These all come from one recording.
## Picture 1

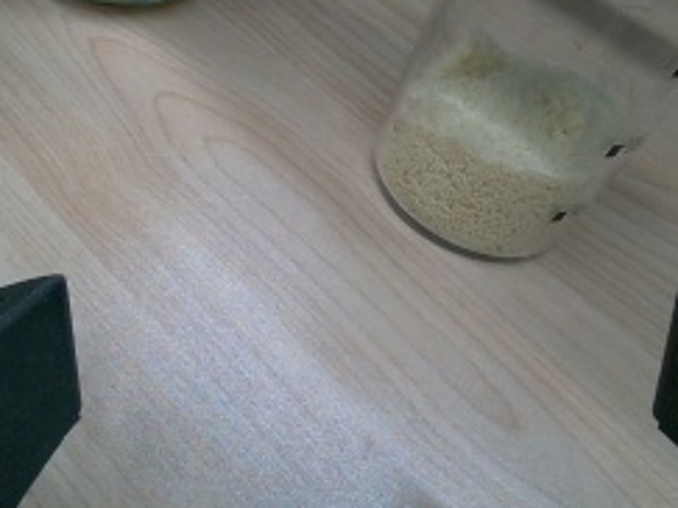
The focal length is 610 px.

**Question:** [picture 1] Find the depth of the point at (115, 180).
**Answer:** 14.3cm

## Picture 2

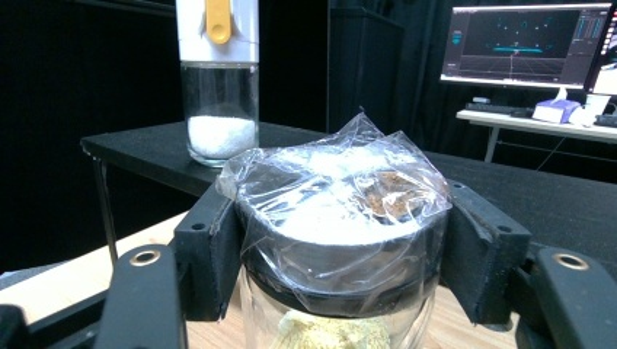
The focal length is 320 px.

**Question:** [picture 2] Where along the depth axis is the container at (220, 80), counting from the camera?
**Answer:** 23.0cm

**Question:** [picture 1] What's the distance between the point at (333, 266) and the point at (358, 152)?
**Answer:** 4.5cm

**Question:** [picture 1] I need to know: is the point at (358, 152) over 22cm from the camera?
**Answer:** no

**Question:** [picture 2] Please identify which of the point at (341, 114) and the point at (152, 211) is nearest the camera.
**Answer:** the point at (152, 211)

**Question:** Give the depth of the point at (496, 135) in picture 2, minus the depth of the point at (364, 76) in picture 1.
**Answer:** 134.8cm

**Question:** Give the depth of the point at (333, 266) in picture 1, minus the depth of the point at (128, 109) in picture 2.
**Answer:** -100.6cm

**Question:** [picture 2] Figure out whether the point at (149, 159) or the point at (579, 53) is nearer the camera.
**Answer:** the point at (149, 159)

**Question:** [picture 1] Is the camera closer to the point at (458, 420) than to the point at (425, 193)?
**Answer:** yes

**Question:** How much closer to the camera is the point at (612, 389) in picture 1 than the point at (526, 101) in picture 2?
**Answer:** 142.1cm

